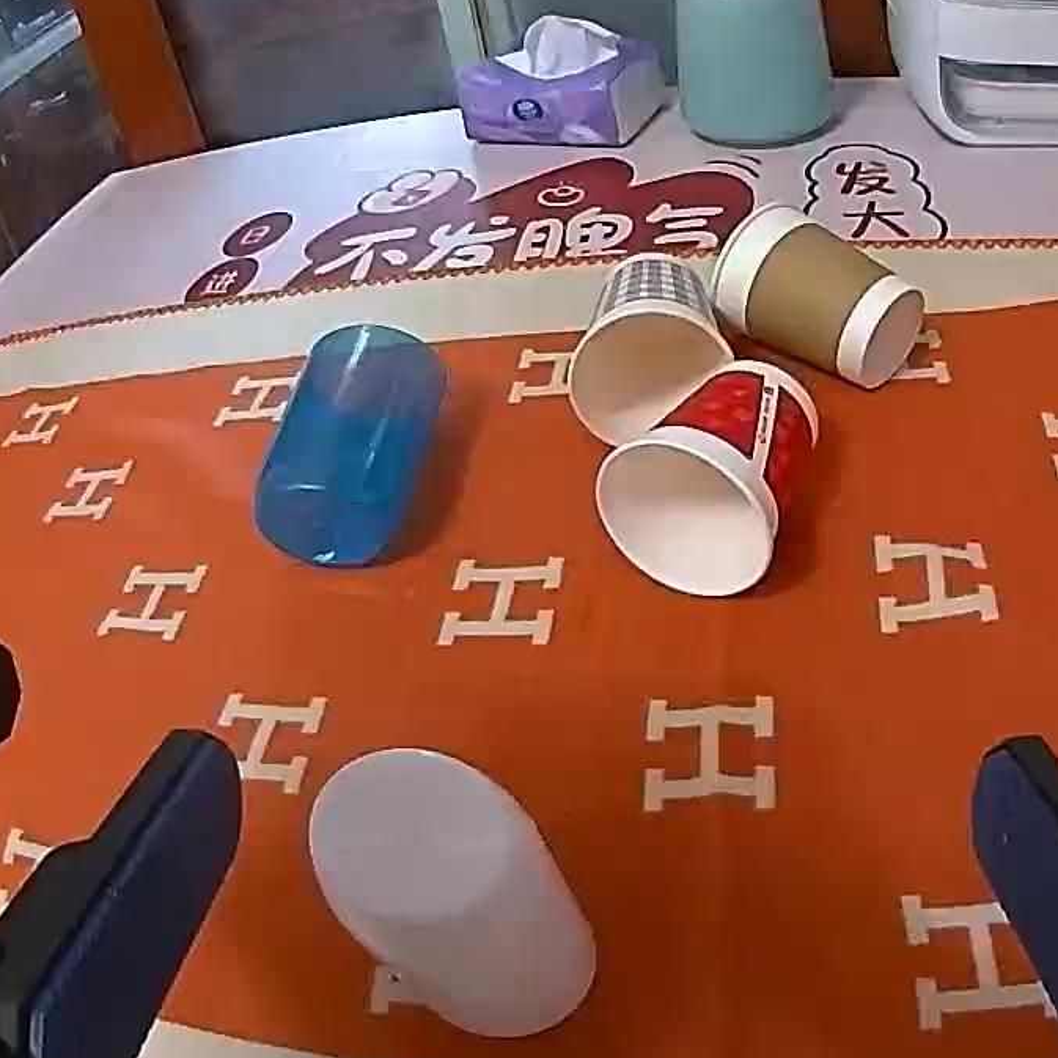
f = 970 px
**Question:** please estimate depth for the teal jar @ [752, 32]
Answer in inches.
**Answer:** 24.3 inches

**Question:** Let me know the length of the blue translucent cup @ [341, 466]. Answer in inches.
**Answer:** 4.6 inches

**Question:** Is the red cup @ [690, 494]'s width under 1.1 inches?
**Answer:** nope

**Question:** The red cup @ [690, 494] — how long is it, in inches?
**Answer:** 3.9 inches

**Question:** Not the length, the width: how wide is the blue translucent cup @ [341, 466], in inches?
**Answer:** 2.6 inches

